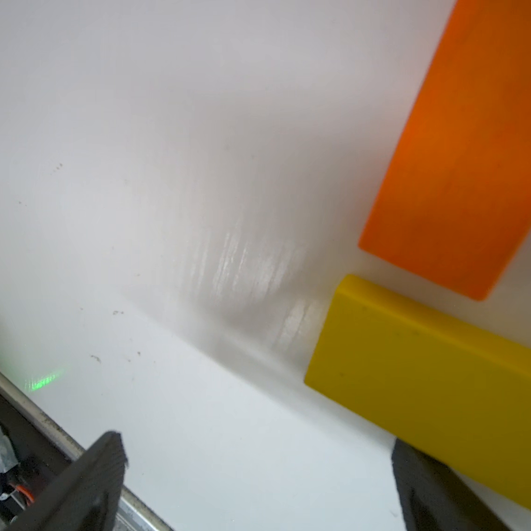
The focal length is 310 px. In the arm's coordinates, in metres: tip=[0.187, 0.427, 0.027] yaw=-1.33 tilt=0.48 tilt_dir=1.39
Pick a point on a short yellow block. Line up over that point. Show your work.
Short yellow block: at (498, 409)
Where the gripper would land: (275, 418)
Gap right in the picture ≈ 0.057 m
Gap up in the picture ≈ 0.030 m
Picture right, in the arm's axes = (cos(yaw), sin(yaw)) = (cos(-1.33), sin(-1.33)) = (0.238, -0.971)
Picture up, in the arm's axes = (-sin(yaw), cos(yaw)) = (0.971, 0.238)
Move = gap right × picture right + gap up × picture up = 0.057 × (0.238, -0.971) + 0.030 × (0.971, 0.238) = (0.043, -0.048) m
New position = tip + move = (0.187, 0.427) + (0.043, -0.048) = (0.230, 0.379) m
Distance to move = √(0.043² + (-0.048)²) = 0.064 m
Lined up to begin with (within 0.02 m)? 0.064 ≥ 0.02, so no
